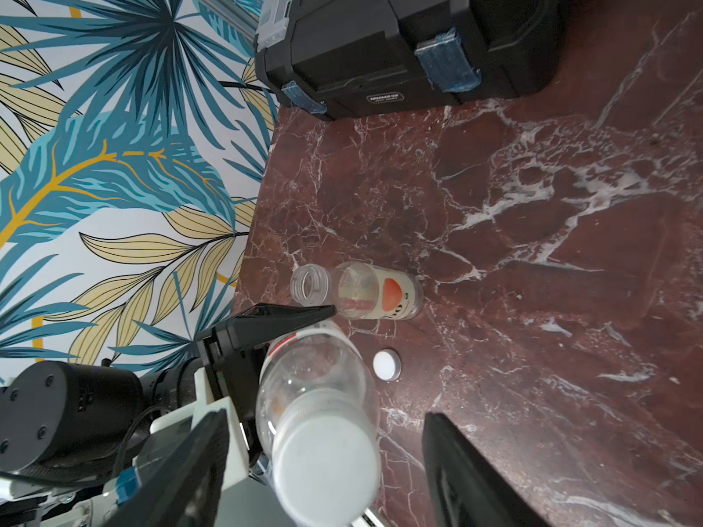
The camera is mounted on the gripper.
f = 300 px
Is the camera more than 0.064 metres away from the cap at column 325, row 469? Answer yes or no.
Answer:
yes
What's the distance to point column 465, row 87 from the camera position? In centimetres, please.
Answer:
34.8 centimetres
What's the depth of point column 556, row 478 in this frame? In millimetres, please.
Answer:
315 millimetres
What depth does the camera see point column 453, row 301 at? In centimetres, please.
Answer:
40.0 centimetres
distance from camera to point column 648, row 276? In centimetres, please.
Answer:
29.5 centimetres
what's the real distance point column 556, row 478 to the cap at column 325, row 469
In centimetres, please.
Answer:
32.6 centimetres
